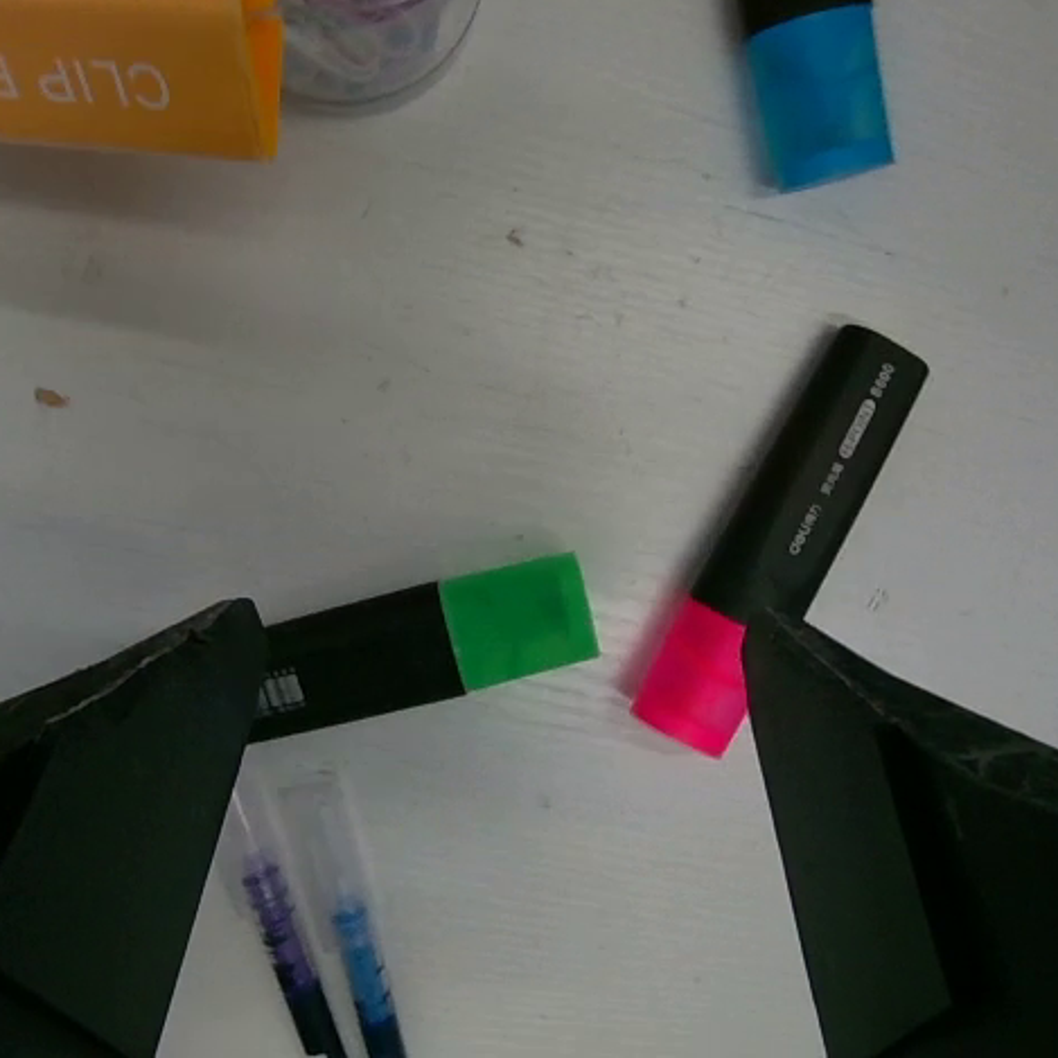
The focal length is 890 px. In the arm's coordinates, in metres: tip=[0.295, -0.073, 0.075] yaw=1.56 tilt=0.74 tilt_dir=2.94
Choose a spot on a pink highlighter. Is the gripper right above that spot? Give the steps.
Pink highlighter: at (786, 551)
Going straight down, the gripper lands at: (467, 555)
Gap right in the picture ≈ 0.071 m
Gap up in the picture ≈ 0.002 m
Picture right, in the arm's axes = (cos(yaw), sin(yaw)) = (cos(1.56), sin(1.56)) = (0.011, 1.000)
Picture up, in the arm's axes = (-sin(yaw), cos(yaw)) = (-1.000, 0.011)
Move = gap right × picture right + gap up × picture up = 0.071 × (0.011, 1.000) + 0.002 × (-1.000, 0.011) = (-0.001, 0.071) m
New position = tip + move = (0.295, -0.073) + (-0.001, 0.071) = (0.294, -0.002) m
Distance to move = √((-0.001)² + 0.071²) = 0.071 m
Lined up (within 0.02 m)? 0.071 ≥ 0.02, so no
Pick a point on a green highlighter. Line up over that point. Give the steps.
Green highlighter: at (425, 641)
Going straight down, the gripper lands at: (467, 555)
Gap right in the picture ≈ -0.011 m
Gap up in the picture ≈ -0.016 m
Picture right, in the arm's axes = (cos(yaw), sin(yaw)) = (cos(1.56), sin(1.56)) = (0.011, 1.000)
Picture up, in the arm's axes = (-sin(yaw), cos(yaw)) = (-1.000, 0.011)
Move = gap right × picture right + gap up × picture up = -0.011 × (0.011, 1.000) + (-0.016) × (-1.000, 0.011) = (0.016, -0.011) m
New position = tip + move = (0.295, -0.073) + (0.016, -0.011) = (0.311, -0.084) m
Distance to move = √(0.016² + (-0.011)²) = 0.019 m
Lined up before the move (within 0.02 m)? 0.019 < 0.02, so yes
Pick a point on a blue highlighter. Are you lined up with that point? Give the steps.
Blue highlighter: at (815, 89)
Going straight down, the gripper lands at: (467, 555)
Gap right in the picture ≈ 0.070 m
Gap up in the picture ≈ 0.100 m
Picture right, in the arm's axes = (cos(yaw), sin(yaw)) = (cos(1.56), sin(1.56)) = (0.011, 1.000)
Picture up, in the arm's axes = (-sin(yaw), cos(yaw)) = (-1.000, 0.011)
Move = gap right × picture right + gap up × picture up = 0.070 × (0.011, 1.000) + 0.100 × (-1.000, 0.011) = (-0.099, 0.071) m
New position = tip + move = (0.295, -0.073) + (-0.099, 0.071) = (0.196, -0.002) m
Distance to move = √((-0.099)² + 0.071²) = 0.122 m
Lined up (within 0.02 m)? 0.122 ≥ 0.02, so no
